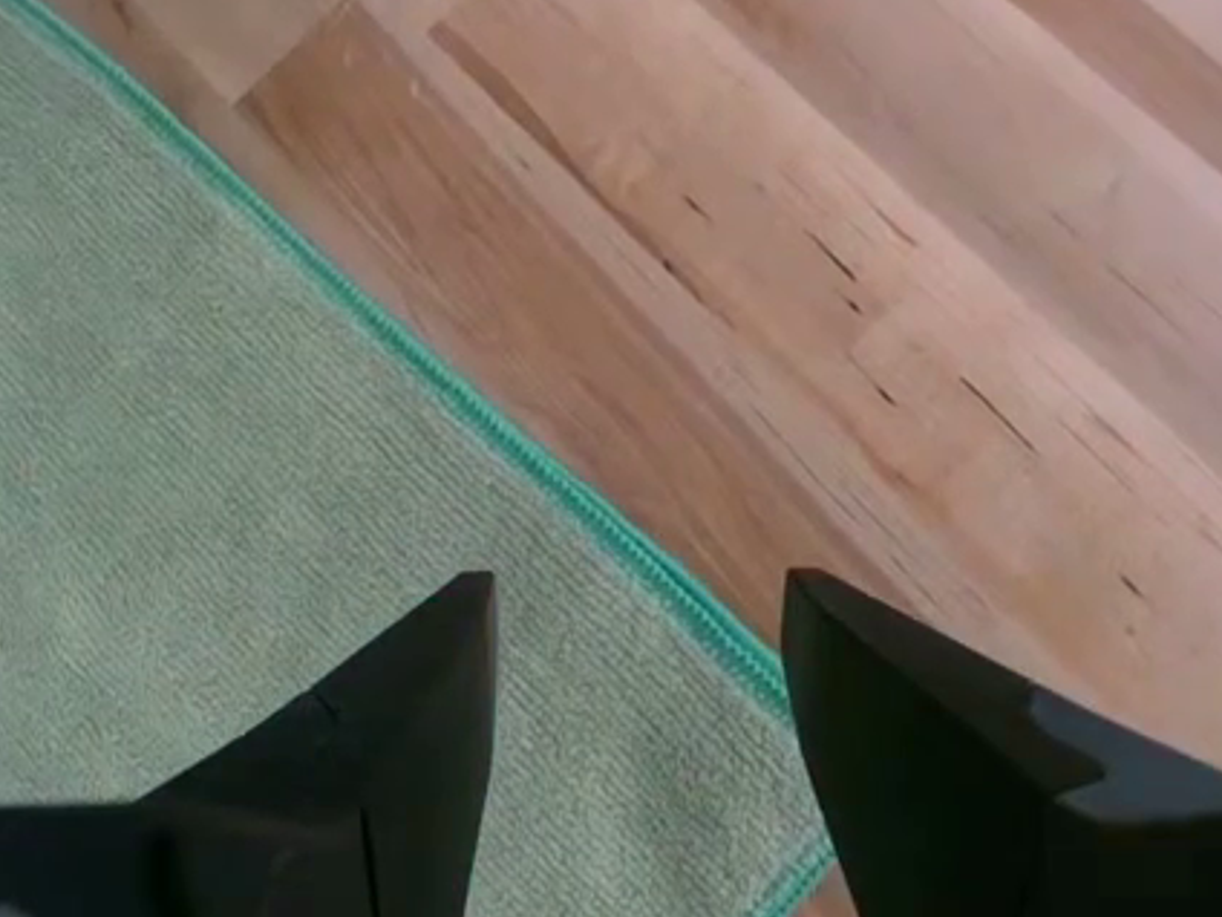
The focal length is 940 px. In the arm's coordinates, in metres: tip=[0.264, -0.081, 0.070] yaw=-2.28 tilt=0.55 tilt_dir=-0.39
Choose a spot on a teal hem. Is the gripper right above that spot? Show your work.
Teal hem: pixel (747, 658)
Spot straight below the gripper: (694, 611)
Gap right in the picture ~ 0.009 m
Gap up in the picture ~ -0.009 m
Picture right, in the arm's axes = (cos(yaw), sin(yaw)) = (cos(-2.28), sin(-2.28)) = (-0.651, -0.759)
Picture up, in the arm's axes = (-sin(yaw), cos(yaw)) = (0.759, -0.651)
Move = gap right * picture right + gap up * picture up = 0.009 * (-0.651, -0.759) + (-0.009) * (0.759, -0.651) = (-0.013, -0.001) m
New position = tip + move = (0.264, -0.081) + (-0.013, -0.001) = (0.251, -0.082) m
Distance to move = sqrt((-0.013)**2 + (-0.001)**2) = 0.013 m
Lined up (within 0.02 m)? 0.013 < 0.02, so yes
